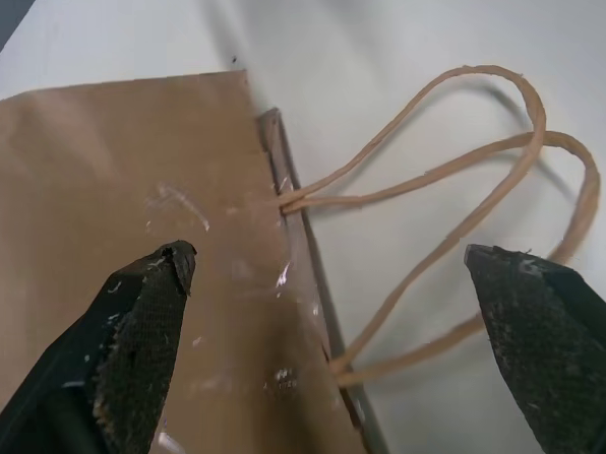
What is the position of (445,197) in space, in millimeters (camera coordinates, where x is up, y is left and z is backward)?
(10, -47, -132)

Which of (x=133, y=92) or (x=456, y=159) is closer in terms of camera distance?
(x=456, y=159)

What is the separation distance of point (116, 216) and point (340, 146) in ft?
0.296

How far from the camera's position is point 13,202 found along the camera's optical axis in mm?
143

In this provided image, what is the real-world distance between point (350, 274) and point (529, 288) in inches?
2.83

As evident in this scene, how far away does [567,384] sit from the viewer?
0.066m

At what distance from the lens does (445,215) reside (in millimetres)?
130

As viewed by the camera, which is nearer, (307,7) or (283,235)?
(283,235)

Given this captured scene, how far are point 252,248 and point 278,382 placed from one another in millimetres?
48

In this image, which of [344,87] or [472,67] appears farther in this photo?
[344,87]

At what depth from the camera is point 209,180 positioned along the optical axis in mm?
156

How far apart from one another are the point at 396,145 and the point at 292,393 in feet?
0.307

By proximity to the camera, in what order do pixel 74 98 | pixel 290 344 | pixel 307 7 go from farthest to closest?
1. pixel 307 7
2. pixel 74 98
3. pixel 290 344

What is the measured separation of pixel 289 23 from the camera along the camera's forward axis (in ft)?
0.675

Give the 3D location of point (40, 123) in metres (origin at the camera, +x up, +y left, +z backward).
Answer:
(0.042, 0.105, -0.157)

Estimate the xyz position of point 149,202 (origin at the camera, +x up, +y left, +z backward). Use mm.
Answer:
(9, 57, -149)

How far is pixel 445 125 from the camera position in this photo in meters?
0.140

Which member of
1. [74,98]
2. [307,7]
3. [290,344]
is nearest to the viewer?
[290,344]

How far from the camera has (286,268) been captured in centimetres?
14.6

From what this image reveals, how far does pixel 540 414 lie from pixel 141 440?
0.072 m

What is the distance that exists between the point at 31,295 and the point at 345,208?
0.367 feet

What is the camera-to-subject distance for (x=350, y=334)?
0.444ft

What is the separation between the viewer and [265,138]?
0.181 meters
